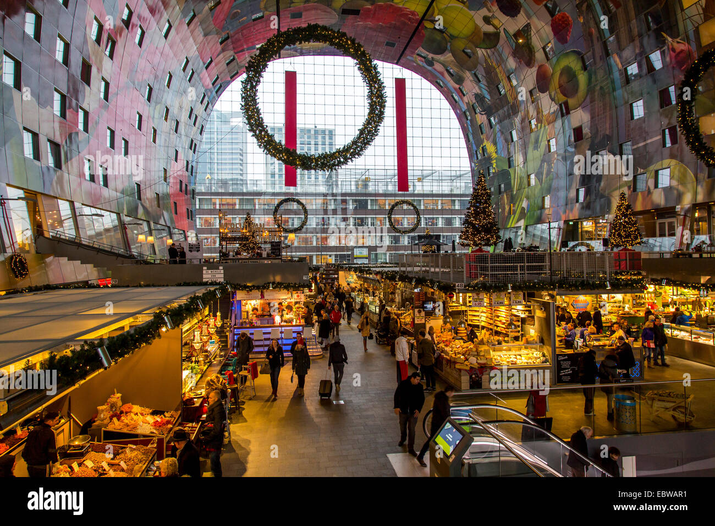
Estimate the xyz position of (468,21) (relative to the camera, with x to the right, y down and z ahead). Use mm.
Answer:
(7703, -16764, 28172)

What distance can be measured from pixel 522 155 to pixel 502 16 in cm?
987

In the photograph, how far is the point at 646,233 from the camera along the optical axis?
70.4ft

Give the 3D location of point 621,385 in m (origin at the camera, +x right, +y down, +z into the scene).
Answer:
(4.33, 2.02, 6.66)

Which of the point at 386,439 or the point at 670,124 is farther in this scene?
the point at 670,124

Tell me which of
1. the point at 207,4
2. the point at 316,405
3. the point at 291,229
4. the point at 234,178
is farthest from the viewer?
the point at 234,178

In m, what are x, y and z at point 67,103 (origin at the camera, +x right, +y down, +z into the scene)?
(-11.69, -6.45, 16.36)

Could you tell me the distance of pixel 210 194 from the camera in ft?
141

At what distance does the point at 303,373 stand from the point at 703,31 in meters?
21.8

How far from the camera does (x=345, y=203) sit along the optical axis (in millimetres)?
45125

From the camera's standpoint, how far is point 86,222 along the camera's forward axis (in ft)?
58.7

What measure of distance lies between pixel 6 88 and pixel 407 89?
38148mm

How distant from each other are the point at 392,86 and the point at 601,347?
39658 mm

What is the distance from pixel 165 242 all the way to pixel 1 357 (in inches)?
1148

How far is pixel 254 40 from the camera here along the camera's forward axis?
3209 cm

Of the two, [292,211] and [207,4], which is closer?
[207,4]

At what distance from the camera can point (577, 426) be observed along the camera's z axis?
253 inches

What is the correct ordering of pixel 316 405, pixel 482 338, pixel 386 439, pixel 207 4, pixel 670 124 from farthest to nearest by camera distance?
pixel 207 4 → pixel 670 124 → pixel 482 338 → pixel 316 405 → pixel 386 439

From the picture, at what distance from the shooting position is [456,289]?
34.8ft

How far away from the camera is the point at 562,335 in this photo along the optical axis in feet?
36.7

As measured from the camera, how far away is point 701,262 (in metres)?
13.6

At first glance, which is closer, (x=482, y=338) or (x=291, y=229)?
(x=482, y=338)

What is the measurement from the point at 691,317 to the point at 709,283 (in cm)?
132
